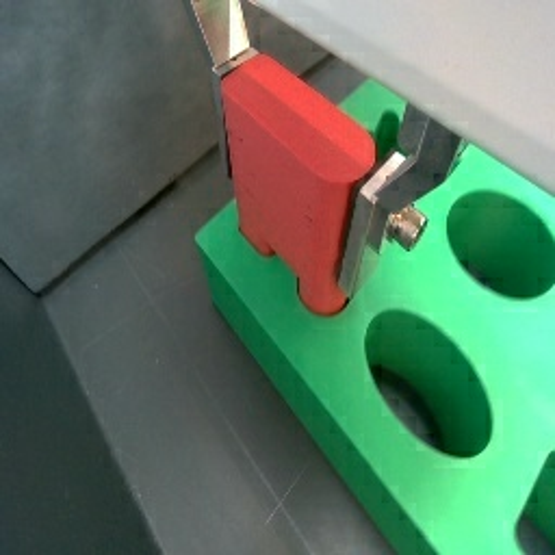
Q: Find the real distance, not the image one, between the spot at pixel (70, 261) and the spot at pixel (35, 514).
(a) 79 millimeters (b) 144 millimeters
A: b
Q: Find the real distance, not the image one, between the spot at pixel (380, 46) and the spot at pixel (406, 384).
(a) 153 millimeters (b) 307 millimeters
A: a
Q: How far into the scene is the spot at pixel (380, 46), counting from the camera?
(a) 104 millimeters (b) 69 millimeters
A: b
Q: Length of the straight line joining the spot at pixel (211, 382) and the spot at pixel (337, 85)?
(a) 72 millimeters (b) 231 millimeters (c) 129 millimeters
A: b
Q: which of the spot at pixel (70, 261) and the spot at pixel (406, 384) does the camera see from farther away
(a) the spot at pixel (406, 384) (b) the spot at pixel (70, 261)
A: b
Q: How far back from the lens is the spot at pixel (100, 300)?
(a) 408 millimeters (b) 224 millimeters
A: b
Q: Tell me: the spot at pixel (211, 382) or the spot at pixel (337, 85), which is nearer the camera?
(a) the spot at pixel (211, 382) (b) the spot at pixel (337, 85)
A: a
